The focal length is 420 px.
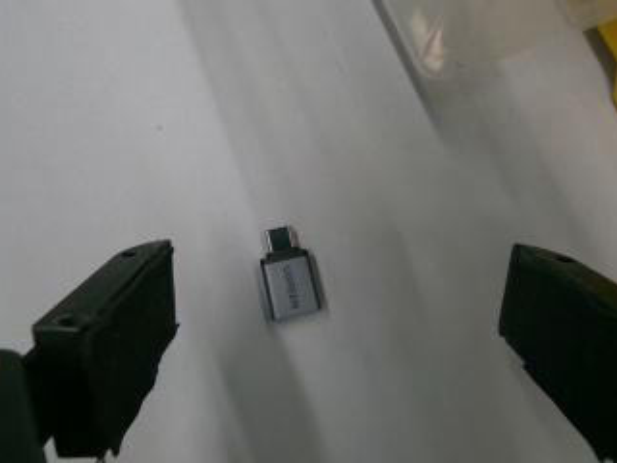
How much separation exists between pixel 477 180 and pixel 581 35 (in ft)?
0.228

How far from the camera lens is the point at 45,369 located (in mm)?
59

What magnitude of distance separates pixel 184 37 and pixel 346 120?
0.063 metres

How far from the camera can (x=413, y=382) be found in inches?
4.84

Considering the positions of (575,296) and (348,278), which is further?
(348,278)

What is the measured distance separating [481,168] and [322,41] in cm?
6.9

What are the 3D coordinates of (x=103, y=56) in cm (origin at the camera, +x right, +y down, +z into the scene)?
(-7.0, -5.9, 13.9)

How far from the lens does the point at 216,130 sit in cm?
13.6

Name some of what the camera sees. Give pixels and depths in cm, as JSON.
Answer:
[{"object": "small silver adapter", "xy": [290, 284], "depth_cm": 12.0}]

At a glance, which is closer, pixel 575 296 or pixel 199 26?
pixel 575 296

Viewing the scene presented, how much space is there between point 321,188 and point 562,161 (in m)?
0.081

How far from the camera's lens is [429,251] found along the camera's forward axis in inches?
5.17

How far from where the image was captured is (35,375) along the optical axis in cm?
6.0

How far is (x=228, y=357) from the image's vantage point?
0.121 meters

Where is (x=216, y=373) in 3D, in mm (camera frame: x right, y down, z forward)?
(-27, 41, 120)

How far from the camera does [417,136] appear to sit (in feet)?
0.456

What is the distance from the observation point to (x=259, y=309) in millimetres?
125

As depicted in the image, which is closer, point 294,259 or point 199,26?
point 294,259
